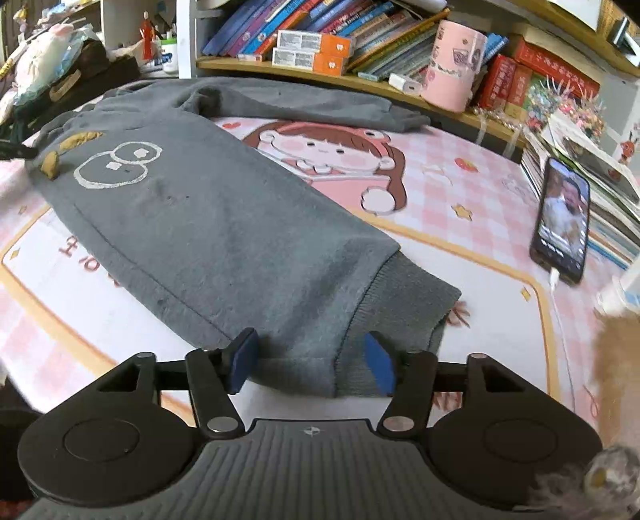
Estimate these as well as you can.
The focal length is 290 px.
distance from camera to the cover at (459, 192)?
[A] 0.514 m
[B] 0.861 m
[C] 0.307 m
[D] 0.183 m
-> C
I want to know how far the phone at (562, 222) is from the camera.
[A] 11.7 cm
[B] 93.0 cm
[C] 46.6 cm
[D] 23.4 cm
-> D
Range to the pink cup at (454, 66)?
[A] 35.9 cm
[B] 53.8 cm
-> A
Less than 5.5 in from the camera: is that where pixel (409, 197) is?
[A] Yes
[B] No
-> B
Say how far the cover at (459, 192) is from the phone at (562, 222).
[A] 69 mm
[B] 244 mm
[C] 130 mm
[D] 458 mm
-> C
